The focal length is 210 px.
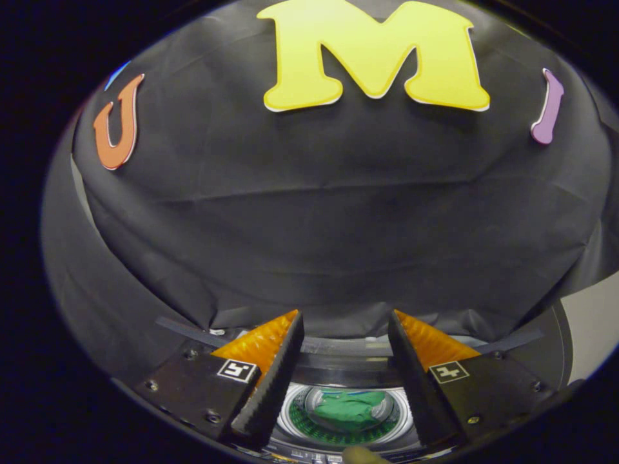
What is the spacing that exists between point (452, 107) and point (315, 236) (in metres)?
0.390

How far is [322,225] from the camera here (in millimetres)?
414

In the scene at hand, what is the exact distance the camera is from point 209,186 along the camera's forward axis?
15.01 inches

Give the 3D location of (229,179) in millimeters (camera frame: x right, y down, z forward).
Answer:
(-158, -113, 367)

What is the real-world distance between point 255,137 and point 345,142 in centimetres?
15.1

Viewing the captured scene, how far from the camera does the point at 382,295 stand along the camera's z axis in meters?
0.481

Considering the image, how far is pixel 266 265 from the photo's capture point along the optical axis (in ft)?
1.652

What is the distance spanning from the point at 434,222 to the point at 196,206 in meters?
0.521

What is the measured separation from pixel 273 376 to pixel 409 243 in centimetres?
41.5

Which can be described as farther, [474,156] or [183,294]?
[183,294]

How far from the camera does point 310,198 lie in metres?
0.376

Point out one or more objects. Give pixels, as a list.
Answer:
- round washing machine drum (345, 413)

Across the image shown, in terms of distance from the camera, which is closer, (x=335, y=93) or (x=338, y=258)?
(x=335, y=93)

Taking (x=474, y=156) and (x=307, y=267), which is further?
(x=307, y=267)

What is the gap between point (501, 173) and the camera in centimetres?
26.4

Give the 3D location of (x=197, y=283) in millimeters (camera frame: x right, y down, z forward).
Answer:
(-394, 194, 618)

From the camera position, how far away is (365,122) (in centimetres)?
26.8

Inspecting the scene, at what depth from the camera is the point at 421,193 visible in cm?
33.6
